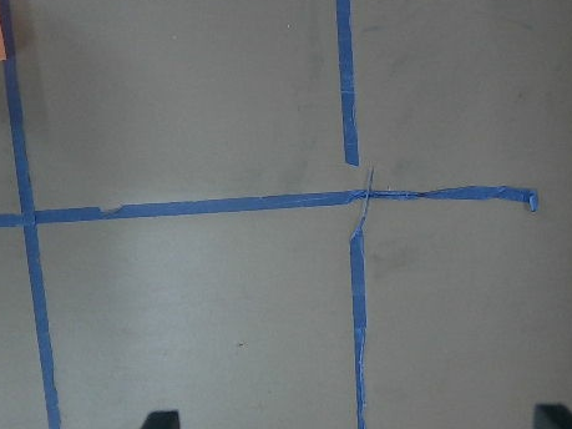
Q: distance between point (x=167, y=306) and point (x=212, y=115), in cm? A rough figure will do. Answer: Roughly 15 cm in a straight line.
need distance point (x=289, y=91) to point (x=399, y=21)
(Unit: cm) A rough figure will do. Answer: Close to 9 cm.
Camera-to-point (x=399, y=21) range, in cm? A rough figure will do. Answer: Somewhere near 41 cm.
Estimate the camera's range to point (x=167, y=306). (Unit: cm) A rough figure will do. Answer: 45 cm.
